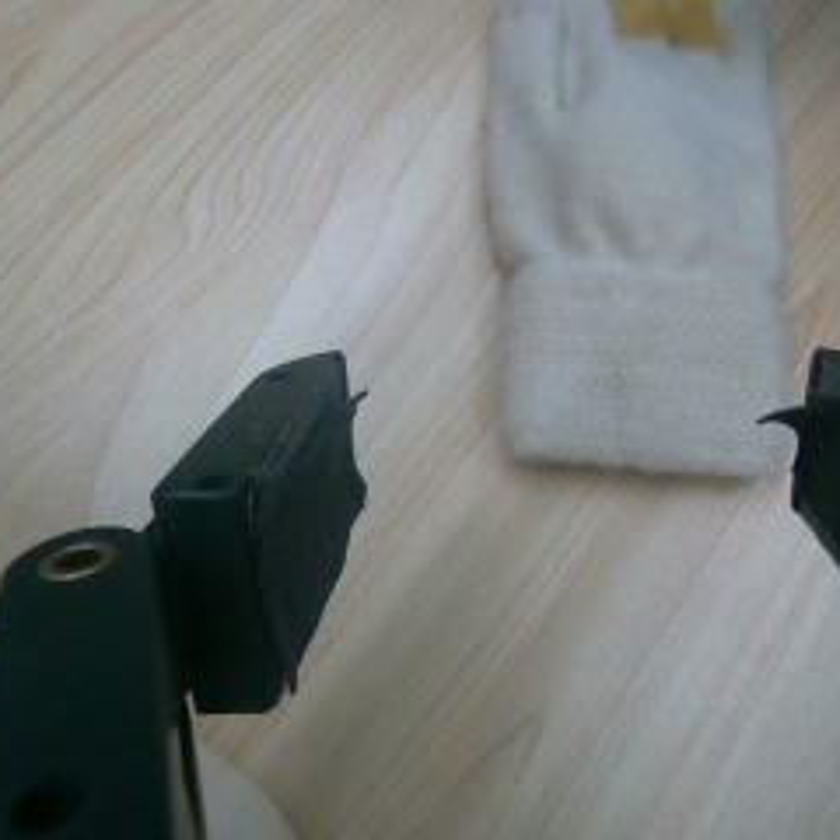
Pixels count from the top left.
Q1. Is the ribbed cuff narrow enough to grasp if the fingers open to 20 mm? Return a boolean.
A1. False

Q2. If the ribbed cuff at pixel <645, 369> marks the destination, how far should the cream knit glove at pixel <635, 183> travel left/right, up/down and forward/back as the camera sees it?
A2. 1 mm right, 50 mm down, 9 mm back

